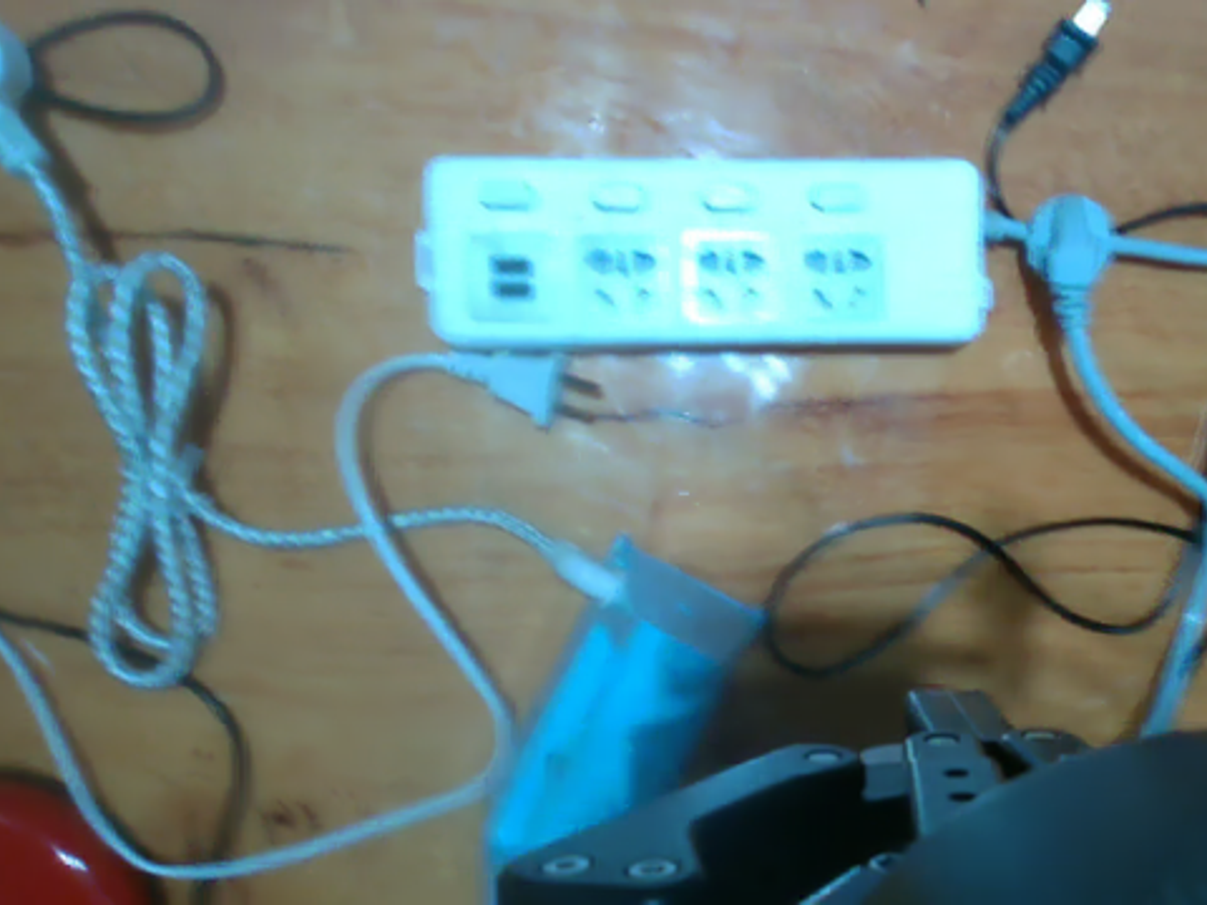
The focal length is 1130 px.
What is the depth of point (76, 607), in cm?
46.2
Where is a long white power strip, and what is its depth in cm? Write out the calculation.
Position in the image: (579, 252)
Endpoints: (705, 162), (705, 345)
Span in the image = 345 - 162 = 183 px
True span ≈ 7.0 cm
Depth = focal length · true span / span in the image = 1130 · 7.0 / 183 = 43.2 cm
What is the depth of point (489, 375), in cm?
45.6
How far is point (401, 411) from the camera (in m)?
0.467
